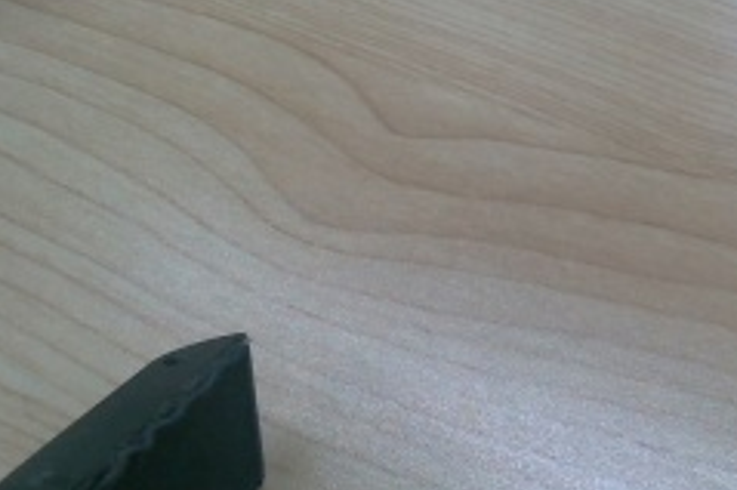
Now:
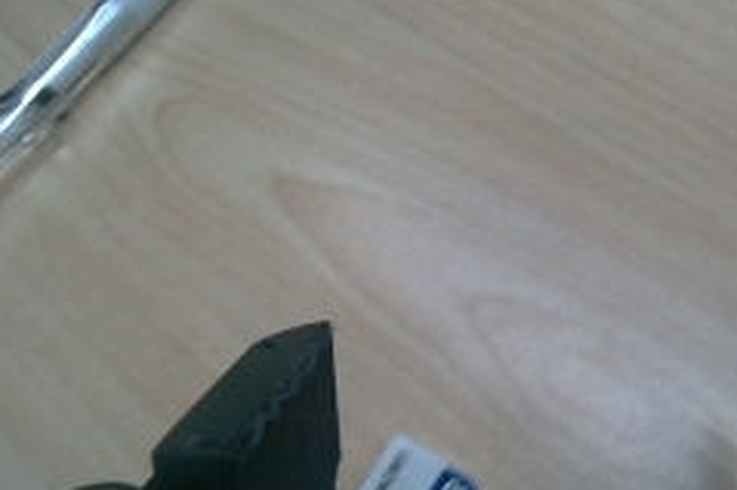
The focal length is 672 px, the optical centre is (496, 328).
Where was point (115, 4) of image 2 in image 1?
out of view
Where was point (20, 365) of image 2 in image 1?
out of view
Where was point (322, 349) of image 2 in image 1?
on the gripper
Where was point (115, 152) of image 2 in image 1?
out of view
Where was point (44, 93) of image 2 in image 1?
out of view
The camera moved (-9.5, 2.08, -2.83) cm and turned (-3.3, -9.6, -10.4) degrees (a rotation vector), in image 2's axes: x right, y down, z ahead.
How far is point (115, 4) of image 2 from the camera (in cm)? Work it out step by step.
Same point in image 1: out of view, so can't triangulate
Depth by eye ≈ 17.2 cm
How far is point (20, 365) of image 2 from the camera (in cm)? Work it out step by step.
Same point in image 1: out of view, so can't triangulate
Depth by eye ≈ 14.1 cm
